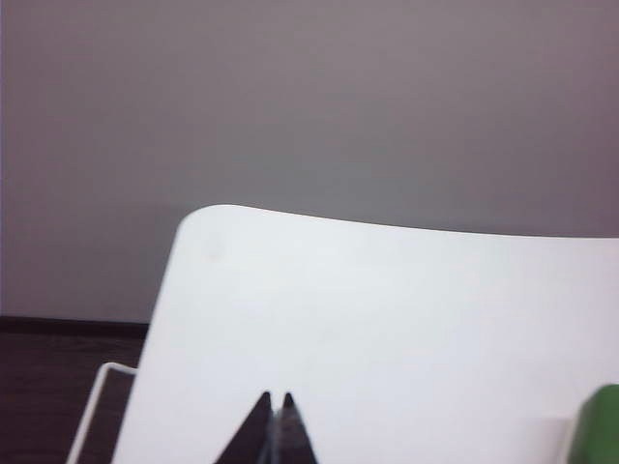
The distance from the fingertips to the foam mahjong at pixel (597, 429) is 26.8 centimeters.
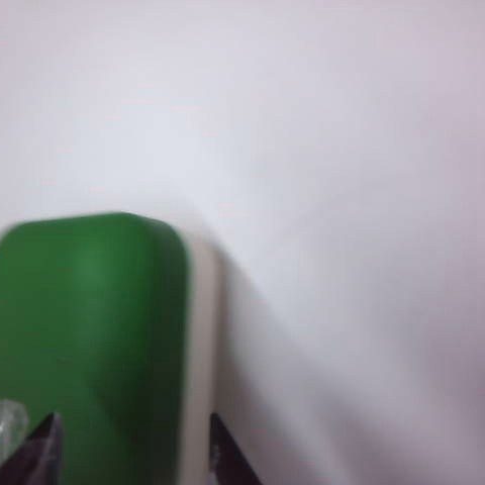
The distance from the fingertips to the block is 5.5 centimeters.
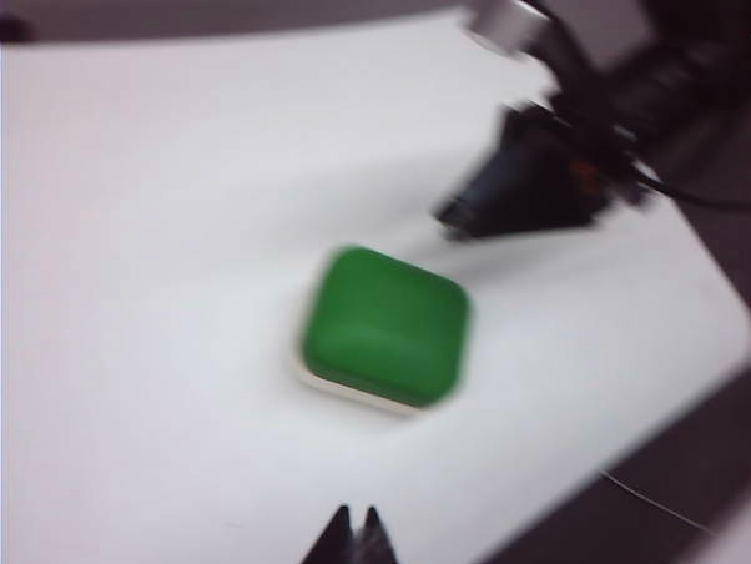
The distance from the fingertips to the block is 24.2 centimeters.
